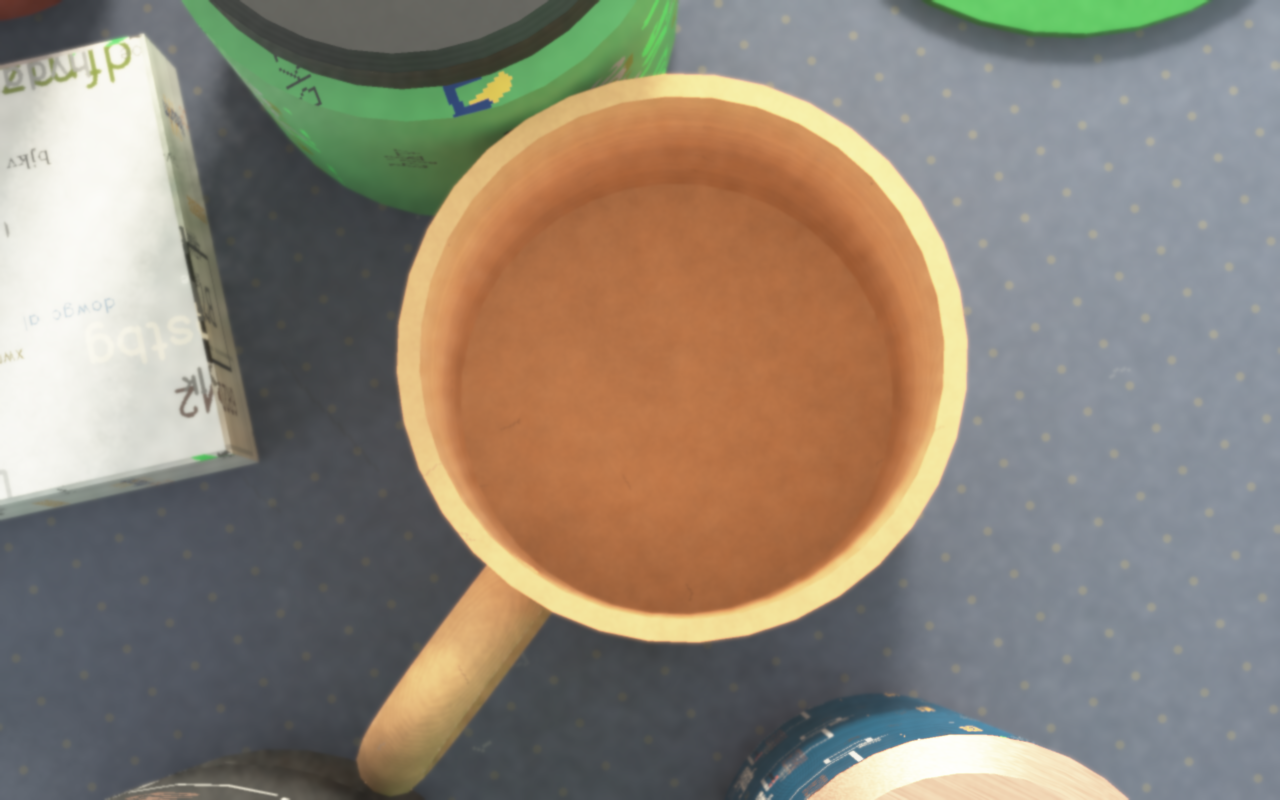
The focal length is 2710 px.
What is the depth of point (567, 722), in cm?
44.0
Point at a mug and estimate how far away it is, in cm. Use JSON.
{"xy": [665, 380], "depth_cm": 44.0}
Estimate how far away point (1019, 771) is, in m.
0.31
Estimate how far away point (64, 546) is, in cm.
44.2
